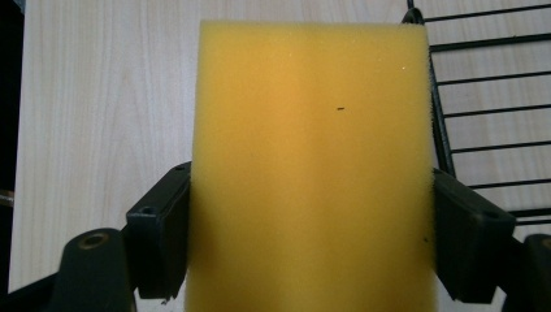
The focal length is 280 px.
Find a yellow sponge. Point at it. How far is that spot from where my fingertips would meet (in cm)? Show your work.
Where the fingertips would meet: pixel (297, 172), depth ≈ 11.2 cm
Yellow sponge: pixel (311, 232), depth ≈ 7.3 cm
Forward = object depth - fingertip depth = 7.3 - 11.2 = -3.9 cm
Right of the fingertips ≈ 0.0 cm
Down from the fingertips ≈ 1.3 cm
Distance = √(forward² + right² + down²) = √((-3.9)² + 0.0² + 1.3²) = 4.1 cm
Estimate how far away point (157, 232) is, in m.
0.06
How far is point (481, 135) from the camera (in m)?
0.17
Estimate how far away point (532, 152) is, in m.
0.17
